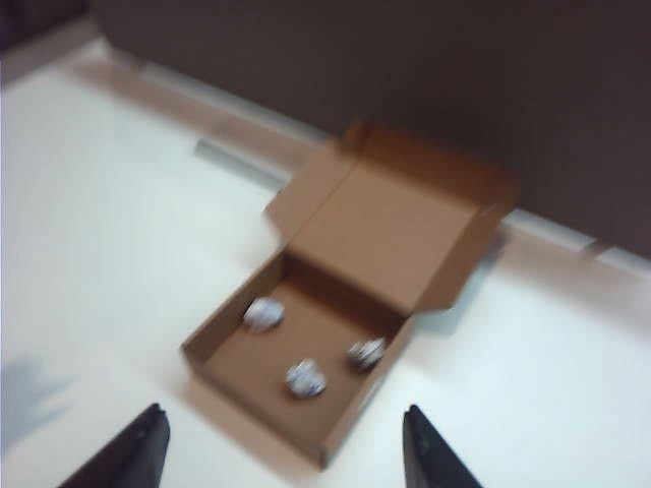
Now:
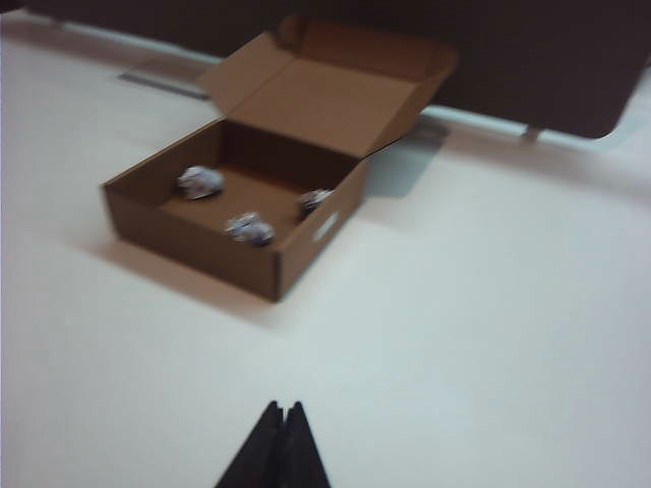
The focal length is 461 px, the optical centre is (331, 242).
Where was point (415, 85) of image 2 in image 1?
[472, 214]
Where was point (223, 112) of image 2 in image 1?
[284, 239]
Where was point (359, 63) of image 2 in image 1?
[419, 178]
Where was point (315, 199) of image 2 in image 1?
[363, 354]
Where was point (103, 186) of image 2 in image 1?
[182, 348]
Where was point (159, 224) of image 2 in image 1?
[226, 388]
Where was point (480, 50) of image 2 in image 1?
[547, 172]
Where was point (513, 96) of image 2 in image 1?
[578, 216]
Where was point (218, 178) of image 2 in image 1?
[278, 312]
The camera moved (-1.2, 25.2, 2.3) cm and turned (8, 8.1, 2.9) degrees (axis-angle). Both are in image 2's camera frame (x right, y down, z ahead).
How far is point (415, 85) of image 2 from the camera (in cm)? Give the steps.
In image 1: (472, 214)
Lens distortion: small
Without the rotation = (472, 214) rotated by (-8, -8.1, -2.9) degrees = (403, 273)
Shift in y = 273 - 85 = 188 px
Pixels from centre = 273 - 242 = 31 px
Depth = (focal length × move down - pixels from centre × move ahead) / shift = (461 × 25.2 - 31 × 2.3) / 188 = (11617.2 - 71.3) / 188 = 11545.9 / 188 = 61.4 cm
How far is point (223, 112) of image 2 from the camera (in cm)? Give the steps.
In image 1: (284, 239)
Lens distortion: small
Without the rotation = (284, 239) rotated by (-8, -8.1, -2.9) degrees = (217, 309)
Shift in y = 309 - 112 = 197 px
Pixels from centre = 309 - 242 = 67 px
Depth = (focal length × move down - pixels from centre × move ahead) / shift = (461 × 25.2 - 67 × 2.3) / 197 = (11617.2 - 154.1) / 197 = 11463.1 / 197 = 58.2 cm
